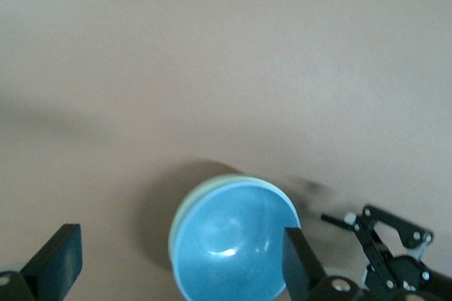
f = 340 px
Query: Aligning with the blue bowl at (232, 254). Lateral correction? Vertical correction? Round it.
Result: 4 centimeters to the right and 11 centimeters down in the tool frame.
Query: gripper pushed 9.8 centimeters where it points... still short of the green bowl at (176, 222)?
Result: Yep
Query: How far in front of the tool tip does the blue bowl at (232, 254) sit along the gripper's axis, ignoring sideways offset? Round it.
Result: 21 centimeters.
Query: Which way is the green bowl at (176, 222) from the gripper, left or right?
Result: Pretty sure it's left.
